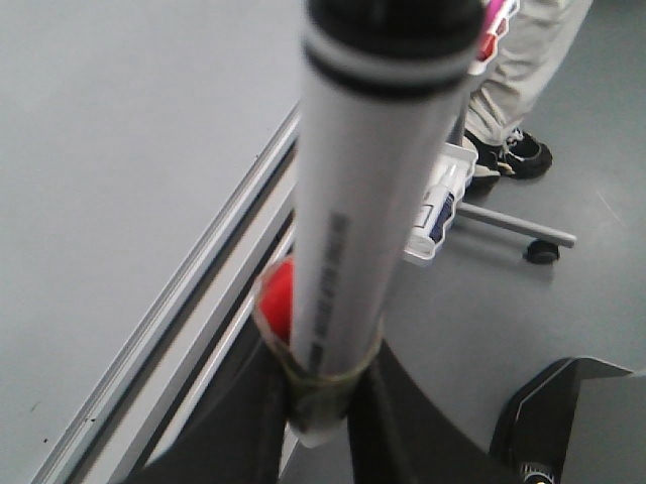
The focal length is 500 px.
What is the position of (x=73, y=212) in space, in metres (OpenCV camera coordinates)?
(-0.105, -0.004, 0.210)

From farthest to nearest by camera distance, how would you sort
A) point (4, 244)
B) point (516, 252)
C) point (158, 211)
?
point (516, 252) > point (158, 211) > point (4, 244)

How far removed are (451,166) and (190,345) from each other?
512 millimetres

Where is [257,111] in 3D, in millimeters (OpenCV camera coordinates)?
(-41, -69, 309)

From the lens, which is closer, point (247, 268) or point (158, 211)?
point (158, 211)

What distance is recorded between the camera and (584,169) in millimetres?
1245

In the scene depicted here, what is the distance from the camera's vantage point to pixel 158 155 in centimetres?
24.4

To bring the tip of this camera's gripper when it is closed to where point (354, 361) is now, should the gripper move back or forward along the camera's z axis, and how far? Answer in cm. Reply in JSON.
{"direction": "back", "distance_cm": 3.3}

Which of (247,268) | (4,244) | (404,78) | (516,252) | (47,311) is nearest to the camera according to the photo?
(404,78)

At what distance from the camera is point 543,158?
123.8 cm

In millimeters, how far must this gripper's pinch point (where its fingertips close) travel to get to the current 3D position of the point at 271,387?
34

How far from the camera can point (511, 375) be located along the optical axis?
1.002 meters

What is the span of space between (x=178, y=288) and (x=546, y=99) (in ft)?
4.413

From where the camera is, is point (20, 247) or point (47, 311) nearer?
point (20, 247)

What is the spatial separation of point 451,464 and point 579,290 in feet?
3.784

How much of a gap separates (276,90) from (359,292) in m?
0.272

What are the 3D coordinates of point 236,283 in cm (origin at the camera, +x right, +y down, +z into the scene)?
(-6.1, 4.3, 34.7)

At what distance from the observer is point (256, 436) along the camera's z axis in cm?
7.1

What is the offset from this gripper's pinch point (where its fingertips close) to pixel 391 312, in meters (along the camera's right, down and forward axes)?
(0.151, 0.168, 0.993)

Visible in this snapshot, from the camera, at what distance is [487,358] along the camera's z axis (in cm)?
102.7

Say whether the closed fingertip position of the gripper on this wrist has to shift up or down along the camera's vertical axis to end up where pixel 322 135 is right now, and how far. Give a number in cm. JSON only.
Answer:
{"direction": "up", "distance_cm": 4.2}

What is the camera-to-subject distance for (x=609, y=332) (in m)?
1.023

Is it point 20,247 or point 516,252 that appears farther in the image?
point 516,252

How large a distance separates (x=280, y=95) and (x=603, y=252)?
104.0 centimetres

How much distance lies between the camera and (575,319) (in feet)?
3.436

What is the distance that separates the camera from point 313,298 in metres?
0.070

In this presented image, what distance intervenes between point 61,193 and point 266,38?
151 mm
